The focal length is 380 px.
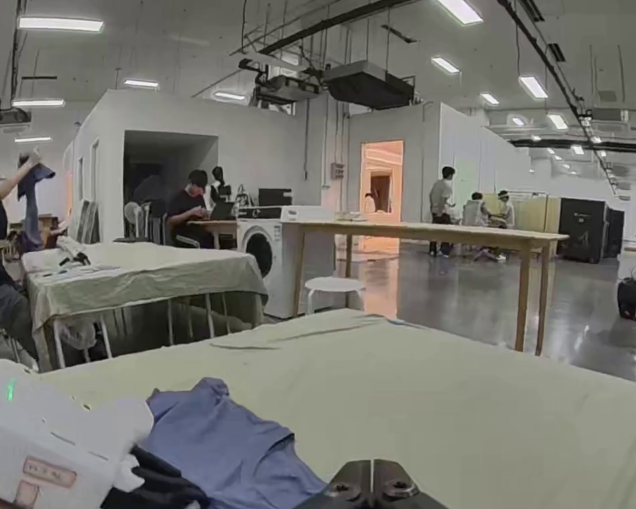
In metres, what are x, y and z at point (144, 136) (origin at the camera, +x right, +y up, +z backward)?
(-3.321, 2.276, -6.595)

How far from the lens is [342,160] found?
8.313 meters

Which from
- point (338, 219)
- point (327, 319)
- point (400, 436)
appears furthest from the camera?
point (338, 219)

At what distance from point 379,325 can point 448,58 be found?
8533 mm

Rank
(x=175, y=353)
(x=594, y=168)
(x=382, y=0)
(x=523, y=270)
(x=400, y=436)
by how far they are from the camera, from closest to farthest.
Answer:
(x=400, y=436) < (x=175, y=353) < (x=523, y=270) < (x=382, y=0) < (x=594, y=168)

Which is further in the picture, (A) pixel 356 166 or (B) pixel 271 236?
(A) pixel 356 166

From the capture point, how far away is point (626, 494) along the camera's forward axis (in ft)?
1.012

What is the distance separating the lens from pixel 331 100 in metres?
8.034

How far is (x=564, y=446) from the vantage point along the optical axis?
0.445 metres

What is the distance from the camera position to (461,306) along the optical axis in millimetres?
3551

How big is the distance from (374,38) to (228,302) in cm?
768.5

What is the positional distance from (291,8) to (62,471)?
8455mm

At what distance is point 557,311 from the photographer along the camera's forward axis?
314.0 cm

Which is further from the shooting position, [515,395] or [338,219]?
[338,219]

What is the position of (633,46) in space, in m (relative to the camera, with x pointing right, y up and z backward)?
(6.047, 4.561, -5.087)

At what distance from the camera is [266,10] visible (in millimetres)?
6825

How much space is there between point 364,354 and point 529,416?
0.433m

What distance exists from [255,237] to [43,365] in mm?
1862

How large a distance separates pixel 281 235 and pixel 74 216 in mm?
6021

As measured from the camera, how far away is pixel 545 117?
6.906 m

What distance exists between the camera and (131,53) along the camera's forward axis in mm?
7423

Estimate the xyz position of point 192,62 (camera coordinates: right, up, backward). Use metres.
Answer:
(-2.944, 4.407, -7.779)

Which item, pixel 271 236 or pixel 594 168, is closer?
pixel 271 236
